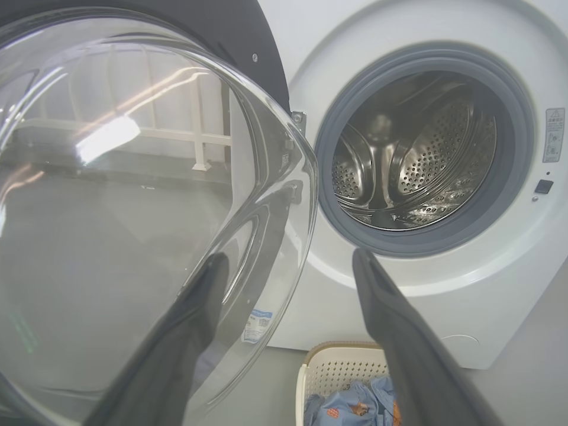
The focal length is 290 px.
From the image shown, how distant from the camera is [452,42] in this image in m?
0.37

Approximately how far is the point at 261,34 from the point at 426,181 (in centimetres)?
65.7

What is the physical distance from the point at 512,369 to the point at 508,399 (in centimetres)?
9.6

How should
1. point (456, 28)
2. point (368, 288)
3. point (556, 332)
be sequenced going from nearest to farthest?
point (368, 288) < point (456, 28) < point (556, 332)

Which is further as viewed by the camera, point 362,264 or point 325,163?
point 325,163

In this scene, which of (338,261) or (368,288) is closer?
(368,288)

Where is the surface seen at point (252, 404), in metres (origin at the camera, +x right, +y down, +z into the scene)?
(-0.064, 0.384, 0.565)

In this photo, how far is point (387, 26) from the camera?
0.37 m

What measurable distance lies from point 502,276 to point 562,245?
107 millimetres

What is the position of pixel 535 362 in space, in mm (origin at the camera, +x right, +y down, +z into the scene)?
(644, 384, 675)

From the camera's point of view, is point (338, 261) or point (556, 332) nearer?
point (338, 261)

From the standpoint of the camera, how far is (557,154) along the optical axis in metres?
0.41

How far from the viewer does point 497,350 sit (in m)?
0.59

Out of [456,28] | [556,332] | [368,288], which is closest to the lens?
[368,288]

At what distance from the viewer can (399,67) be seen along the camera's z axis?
39.3 cm

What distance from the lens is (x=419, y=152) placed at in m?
0.77

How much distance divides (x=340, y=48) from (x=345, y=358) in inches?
20.82

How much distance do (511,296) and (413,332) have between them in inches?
24.47

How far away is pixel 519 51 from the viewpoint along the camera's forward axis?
14.34 inches

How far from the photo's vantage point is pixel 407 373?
61 millimetres

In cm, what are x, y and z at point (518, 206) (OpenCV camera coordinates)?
(39.0, -1.2, 45.9)

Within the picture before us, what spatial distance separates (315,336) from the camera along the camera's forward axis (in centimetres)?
62.2

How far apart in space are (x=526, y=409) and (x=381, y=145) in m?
0.69
